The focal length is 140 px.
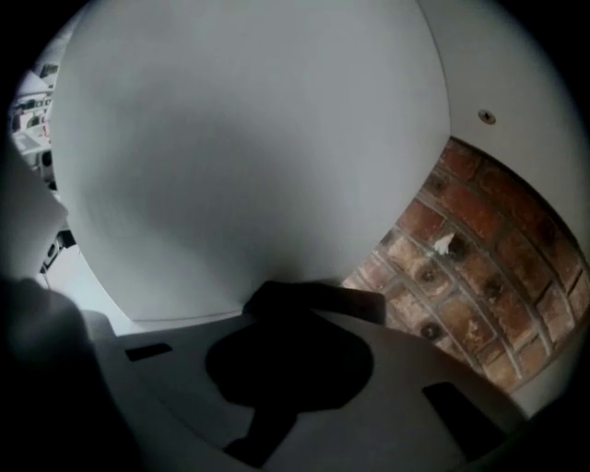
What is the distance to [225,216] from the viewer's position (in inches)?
1.84

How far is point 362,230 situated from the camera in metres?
0.107

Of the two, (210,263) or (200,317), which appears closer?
(210,263)

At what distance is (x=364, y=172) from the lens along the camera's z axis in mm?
65

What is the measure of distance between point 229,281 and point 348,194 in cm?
7.9

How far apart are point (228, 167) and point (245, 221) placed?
0.022 meters

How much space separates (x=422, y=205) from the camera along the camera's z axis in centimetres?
16.9

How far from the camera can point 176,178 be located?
0.031 meters

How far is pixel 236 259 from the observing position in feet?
0.204

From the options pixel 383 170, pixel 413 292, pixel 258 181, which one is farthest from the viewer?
pixel 413 292

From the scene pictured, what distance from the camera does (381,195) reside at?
8.7 centimetres

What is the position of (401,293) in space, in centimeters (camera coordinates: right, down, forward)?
(17.3, 9.6, 18.6)

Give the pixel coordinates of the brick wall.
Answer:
(470, 259)

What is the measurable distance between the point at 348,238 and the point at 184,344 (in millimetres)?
117

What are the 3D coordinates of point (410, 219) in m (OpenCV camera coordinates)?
(0.182, -0.025, 0.184)

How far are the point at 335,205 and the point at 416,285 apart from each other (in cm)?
21.5

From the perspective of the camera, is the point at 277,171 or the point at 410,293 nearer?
the point at 277,171

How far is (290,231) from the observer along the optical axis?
0.223ft
